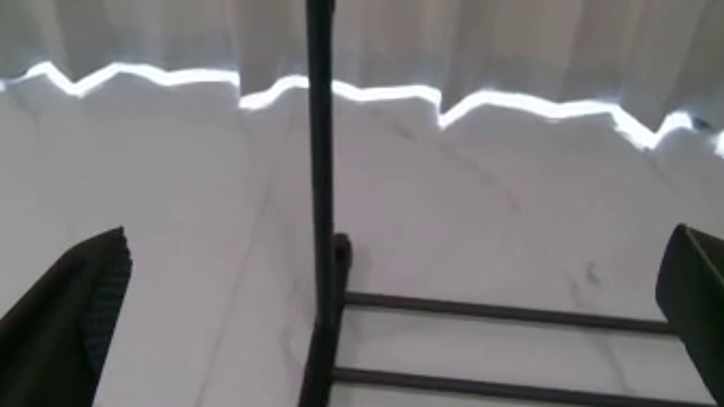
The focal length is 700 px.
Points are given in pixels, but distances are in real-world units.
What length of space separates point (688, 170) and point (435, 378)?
733 millimetres

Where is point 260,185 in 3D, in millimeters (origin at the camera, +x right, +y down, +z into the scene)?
(-183, -31, 1267)

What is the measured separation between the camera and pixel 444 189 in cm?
128.5

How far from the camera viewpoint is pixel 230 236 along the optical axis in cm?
115.8

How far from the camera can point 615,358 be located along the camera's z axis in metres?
0.990

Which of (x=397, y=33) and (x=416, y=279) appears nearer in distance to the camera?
(x=416, y=279)

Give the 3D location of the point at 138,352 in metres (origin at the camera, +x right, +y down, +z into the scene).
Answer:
(-0.314, 0.210, 0.957)

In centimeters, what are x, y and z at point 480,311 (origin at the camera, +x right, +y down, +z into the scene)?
(17.8, 16.3, 103.9)

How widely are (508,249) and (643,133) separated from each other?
483 mm

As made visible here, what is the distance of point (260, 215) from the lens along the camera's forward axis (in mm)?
1203

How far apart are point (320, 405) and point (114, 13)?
3.276 ft

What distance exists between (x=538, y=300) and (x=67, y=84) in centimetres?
107.0

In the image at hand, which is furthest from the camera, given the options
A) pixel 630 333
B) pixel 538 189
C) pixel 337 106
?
pixel 337 106

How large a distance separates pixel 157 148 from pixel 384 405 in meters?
0.706

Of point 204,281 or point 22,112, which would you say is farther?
point 22,112

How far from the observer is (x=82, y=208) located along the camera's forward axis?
1187 millimetres

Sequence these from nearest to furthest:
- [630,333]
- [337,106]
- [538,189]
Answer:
[630,333] → [538,189] → [337,106]

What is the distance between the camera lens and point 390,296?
1.050 meters

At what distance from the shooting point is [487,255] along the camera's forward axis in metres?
1.150

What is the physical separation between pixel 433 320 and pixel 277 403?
26.9 centimetres

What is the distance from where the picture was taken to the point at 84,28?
146.0cm

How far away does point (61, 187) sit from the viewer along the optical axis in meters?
1.230

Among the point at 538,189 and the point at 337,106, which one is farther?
the point at 337,106
